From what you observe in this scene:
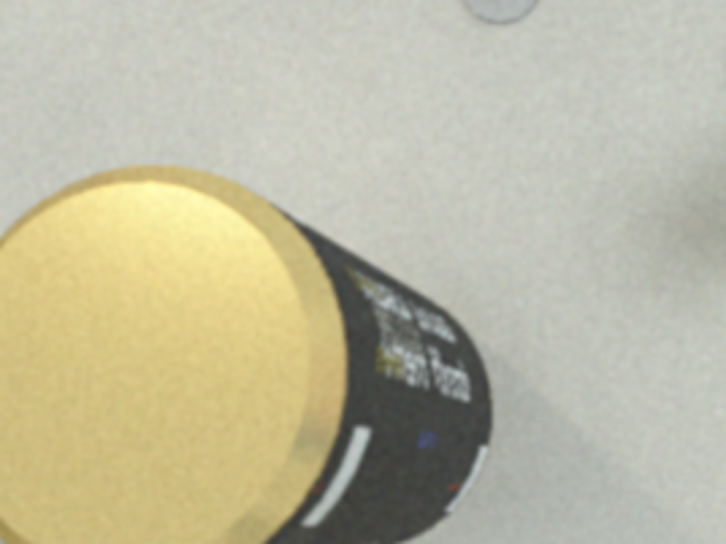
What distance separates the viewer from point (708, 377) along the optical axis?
28.0cm

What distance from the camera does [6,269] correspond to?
198mm

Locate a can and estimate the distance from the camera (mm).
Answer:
(201, 388), 185 mm

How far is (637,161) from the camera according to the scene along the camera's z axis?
0.966 ft

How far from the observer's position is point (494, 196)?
0.997ft

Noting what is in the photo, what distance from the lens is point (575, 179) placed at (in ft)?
0.98
